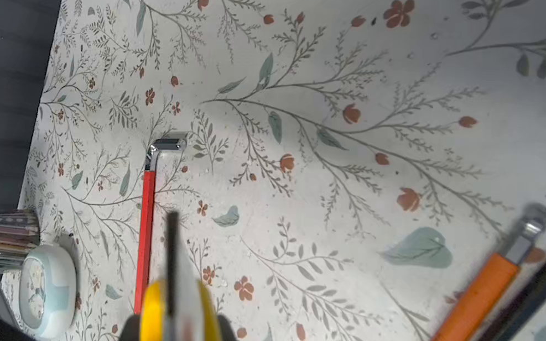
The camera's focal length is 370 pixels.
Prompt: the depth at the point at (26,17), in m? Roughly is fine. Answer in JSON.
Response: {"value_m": 0.51}

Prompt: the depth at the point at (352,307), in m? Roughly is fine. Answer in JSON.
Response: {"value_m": 0.25}

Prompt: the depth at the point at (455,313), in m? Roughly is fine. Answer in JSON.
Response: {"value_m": 0.21}

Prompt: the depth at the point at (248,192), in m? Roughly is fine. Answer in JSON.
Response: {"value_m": 0.29}

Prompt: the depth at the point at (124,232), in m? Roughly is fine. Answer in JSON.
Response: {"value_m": 0.38}

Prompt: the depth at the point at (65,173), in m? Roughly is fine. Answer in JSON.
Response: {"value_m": 0.46}

